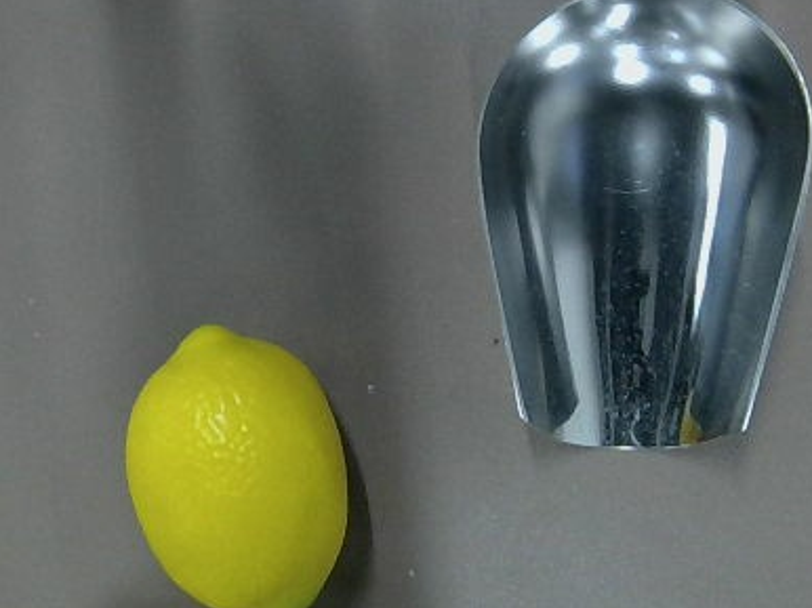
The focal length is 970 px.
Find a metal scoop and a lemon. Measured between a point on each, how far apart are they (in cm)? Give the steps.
Metal scoop: at (646, 120), depth ≈ 28.4 cm
Lemon: at (236, 463), depth ≈ 27.6 cm
Gap in the image plane ≈ 15.4 cm
Depth gap = 28.4 - 27.6 = 0.8 cm
Distance = √(gap in the image plane² + depth gap²) = √(15.4² + 0.8²) = 15.4 cm
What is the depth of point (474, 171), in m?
0.334
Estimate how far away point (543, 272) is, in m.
0.302
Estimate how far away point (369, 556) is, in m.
0.334
